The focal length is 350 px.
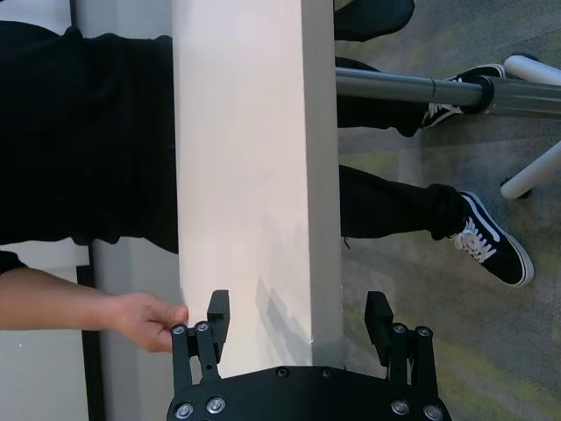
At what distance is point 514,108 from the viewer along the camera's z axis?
17.86 inches

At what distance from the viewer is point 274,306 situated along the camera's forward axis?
0.188 metres

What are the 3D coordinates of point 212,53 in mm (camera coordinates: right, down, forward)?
(-53, -133, 282)

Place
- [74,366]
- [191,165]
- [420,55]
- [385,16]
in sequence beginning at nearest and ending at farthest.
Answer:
1. [385,16]
2. [191,165]
3. [420,55]
4. [74,366]

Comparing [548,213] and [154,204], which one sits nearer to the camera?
[154,204]

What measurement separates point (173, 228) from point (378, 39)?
1078mm

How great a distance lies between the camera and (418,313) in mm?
1154

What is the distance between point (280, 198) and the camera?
175 millimetres

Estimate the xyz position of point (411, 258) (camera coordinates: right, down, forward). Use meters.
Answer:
(0.460, 0.150, 1.169)

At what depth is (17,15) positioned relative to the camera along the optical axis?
104.5 centimetres

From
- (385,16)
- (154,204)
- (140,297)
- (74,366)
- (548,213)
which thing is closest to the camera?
(385,16)

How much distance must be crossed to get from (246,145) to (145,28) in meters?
1.254

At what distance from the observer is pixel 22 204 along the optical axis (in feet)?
1.638

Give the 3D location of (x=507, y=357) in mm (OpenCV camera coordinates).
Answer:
(597, 369, 878)

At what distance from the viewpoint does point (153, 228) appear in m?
0.613

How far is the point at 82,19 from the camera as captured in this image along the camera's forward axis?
1.131m

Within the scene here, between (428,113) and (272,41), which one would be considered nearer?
(272,41)

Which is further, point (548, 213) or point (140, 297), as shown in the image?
point (548, 213)

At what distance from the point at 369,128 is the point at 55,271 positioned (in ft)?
4.061

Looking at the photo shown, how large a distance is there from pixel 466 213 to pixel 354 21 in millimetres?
739

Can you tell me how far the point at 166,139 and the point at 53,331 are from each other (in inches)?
38.66

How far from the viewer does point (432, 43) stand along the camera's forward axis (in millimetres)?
1033

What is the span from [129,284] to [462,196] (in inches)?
44.64
